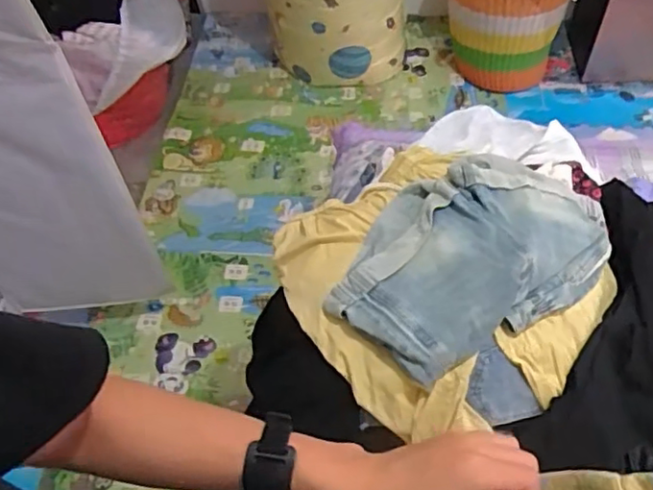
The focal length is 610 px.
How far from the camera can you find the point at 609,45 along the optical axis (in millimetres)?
1891

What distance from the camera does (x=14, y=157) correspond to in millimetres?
1202

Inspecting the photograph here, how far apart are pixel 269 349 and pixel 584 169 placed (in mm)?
590

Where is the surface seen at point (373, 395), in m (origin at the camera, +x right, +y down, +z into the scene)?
(0.063, 0.204, 0.818)

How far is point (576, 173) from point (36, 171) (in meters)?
1.015

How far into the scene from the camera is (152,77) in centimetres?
192.1

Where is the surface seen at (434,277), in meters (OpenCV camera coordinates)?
(0.148, 0.044, 0.822)

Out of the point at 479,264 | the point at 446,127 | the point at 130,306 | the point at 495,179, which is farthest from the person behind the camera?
the point at 130,306

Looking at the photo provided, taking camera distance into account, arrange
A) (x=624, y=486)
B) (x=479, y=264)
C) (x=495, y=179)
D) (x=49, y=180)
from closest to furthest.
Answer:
(x=624, y=486) < (x=479, y=264) < (x=495, y=179) < (x=49, y=180)

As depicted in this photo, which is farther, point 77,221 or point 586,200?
point 77,221

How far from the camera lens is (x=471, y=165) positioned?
911 millimetres

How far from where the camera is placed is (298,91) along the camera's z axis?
2.091 m

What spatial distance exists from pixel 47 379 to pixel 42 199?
1010 millimetres

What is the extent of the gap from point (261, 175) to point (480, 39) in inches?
31.70

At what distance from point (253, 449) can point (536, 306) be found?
494 mm

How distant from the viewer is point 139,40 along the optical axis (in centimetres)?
186.3

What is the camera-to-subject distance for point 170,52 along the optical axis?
189.9 centimetres

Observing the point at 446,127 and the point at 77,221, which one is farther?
the point at 77,221

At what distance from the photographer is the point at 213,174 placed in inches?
77.31

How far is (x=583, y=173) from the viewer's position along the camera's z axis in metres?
0.976

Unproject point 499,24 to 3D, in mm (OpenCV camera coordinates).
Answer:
(523, -665, 1806)

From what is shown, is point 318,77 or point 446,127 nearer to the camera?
point 446,127

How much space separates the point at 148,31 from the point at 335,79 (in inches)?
23.98
